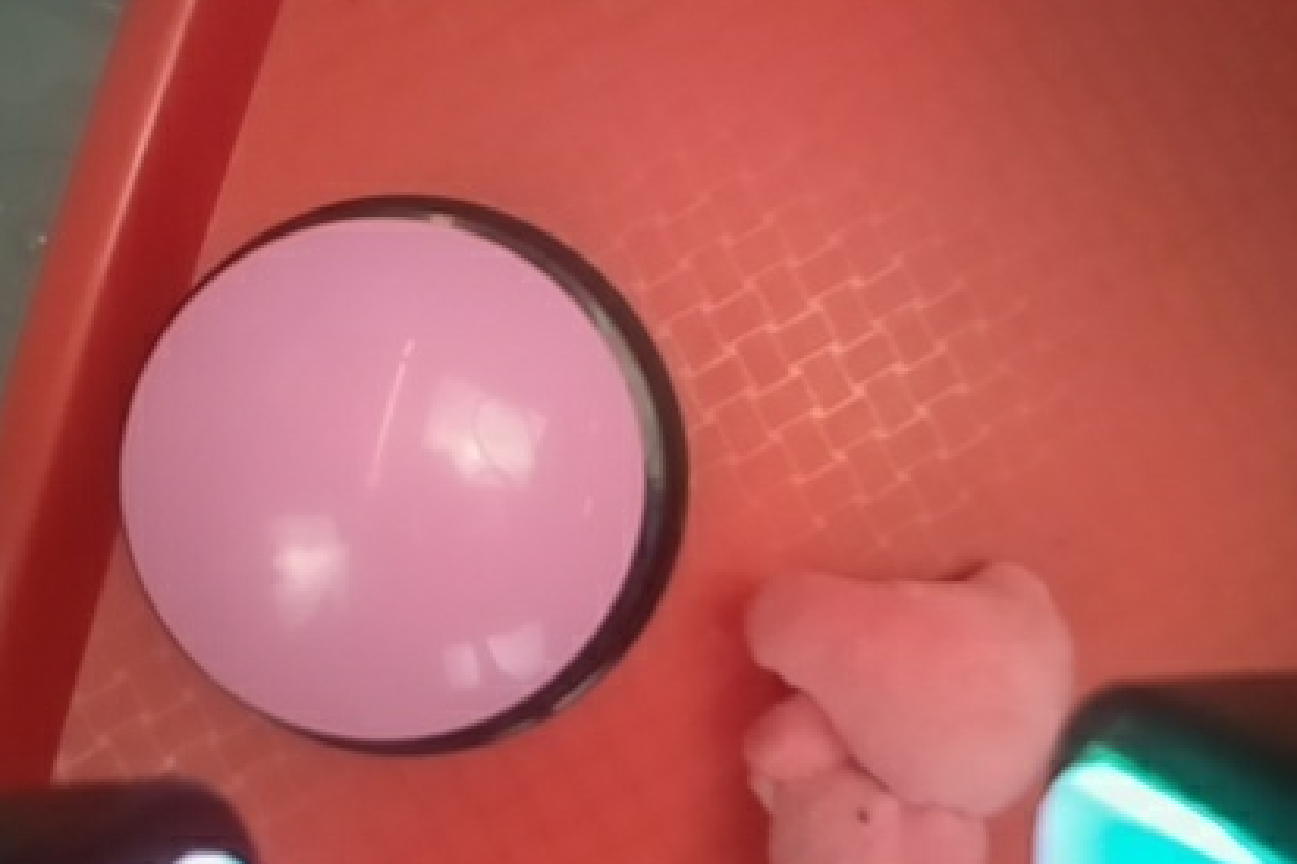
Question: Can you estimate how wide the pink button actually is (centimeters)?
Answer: 8.0 cm

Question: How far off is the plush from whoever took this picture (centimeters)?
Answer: 14.6 cm

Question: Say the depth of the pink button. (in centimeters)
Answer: 14.3 cm

